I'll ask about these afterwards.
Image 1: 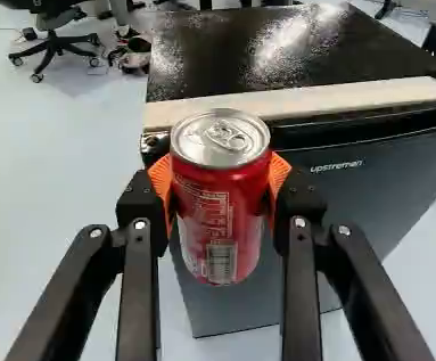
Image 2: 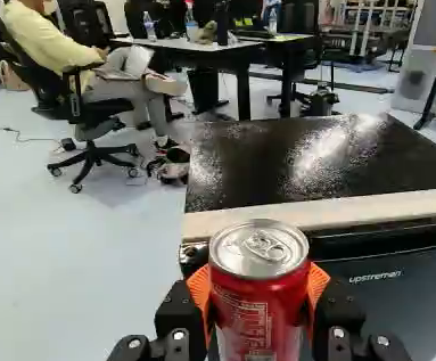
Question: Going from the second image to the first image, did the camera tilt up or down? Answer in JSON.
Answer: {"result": "down"}

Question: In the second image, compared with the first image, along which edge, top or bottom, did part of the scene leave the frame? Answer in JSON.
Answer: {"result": "bottom"}

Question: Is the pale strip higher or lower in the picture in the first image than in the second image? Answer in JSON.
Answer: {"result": "higher"}

